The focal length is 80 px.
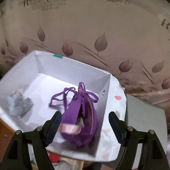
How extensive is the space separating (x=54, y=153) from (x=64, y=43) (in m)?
0.436

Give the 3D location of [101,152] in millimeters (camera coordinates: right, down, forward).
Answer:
(53, 210, 181)

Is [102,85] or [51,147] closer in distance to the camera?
[51,147]

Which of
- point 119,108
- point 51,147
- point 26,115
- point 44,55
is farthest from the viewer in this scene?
point 119,108

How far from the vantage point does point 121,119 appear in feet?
0.923

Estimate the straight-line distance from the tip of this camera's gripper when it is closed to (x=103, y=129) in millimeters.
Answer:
163

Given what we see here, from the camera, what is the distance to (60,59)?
25.2cm

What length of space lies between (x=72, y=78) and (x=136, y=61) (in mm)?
294

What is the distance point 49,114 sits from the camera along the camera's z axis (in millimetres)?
231

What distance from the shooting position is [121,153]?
220mm

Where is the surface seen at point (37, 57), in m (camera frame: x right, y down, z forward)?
(-0.185, -0.110, 0.265)

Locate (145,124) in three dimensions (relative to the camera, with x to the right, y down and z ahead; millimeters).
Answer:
(326, 208, 303)

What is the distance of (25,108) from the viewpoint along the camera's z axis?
200 millimetres

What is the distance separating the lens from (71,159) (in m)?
0.162

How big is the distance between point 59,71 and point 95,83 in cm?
14.0

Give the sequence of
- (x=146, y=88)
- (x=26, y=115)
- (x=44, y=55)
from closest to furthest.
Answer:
(x=26, y=115)
(x=44, y=55)
(x=146, y=88)

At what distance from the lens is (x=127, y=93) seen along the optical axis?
0.439 m

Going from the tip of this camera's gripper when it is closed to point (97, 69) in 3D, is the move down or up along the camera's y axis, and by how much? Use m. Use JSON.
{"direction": "up", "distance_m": 0.094}

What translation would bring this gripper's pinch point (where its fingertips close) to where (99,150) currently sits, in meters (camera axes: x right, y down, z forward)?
(0.045, 0.156, 0.060)

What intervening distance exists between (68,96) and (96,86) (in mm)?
108

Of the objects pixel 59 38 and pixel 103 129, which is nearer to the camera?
pixel 103 129

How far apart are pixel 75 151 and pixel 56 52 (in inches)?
17.79

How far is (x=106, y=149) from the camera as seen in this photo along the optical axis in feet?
0.623

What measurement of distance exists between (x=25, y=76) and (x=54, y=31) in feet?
0.764

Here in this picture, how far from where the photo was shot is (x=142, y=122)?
310 millimetres

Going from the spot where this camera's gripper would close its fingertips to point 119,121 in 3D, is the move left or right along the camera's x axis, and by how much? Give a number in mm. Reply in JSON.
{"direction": "right", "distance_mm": 41}
